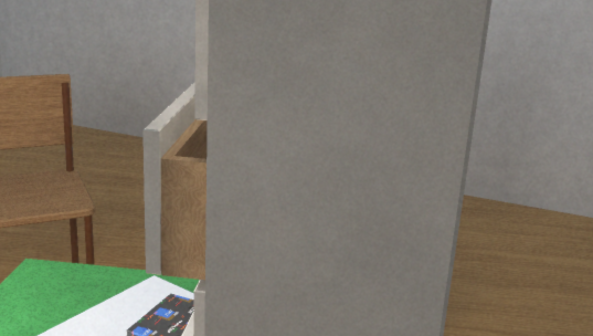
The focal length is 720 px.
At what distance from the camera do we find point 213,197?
52.4 centimetres

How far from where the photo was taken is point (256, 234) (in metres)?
0.53

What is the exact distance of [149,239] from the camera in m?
0.56

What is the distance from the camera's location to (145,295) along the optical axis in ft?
4.20

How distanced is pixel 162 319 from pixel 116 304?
174mm

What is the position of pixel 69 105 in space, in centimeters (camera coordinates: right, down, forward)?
(-87.7, -24.1, 282.3)

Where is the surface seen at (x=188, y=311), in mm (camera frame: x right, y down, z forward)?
(-168, 222, 1135)

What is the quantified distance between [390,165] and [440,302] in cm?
11.3

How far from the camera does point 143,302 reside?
125.9 centimetres

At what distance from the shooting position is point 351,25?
0.47 meters

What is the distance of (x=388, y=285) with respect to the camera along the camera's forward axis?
1.746ft

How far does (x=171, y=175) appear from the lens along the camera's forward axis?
0.54 m

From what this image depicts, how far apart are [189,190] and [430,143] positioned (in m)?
0.18

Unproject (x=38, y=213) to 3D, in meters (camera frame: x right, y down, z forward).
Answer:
(-0.892, 0.158, 2.536)

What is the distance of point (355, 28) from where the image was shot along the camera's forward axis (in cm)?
47.0

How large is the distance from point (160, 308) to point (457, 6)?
0.81m
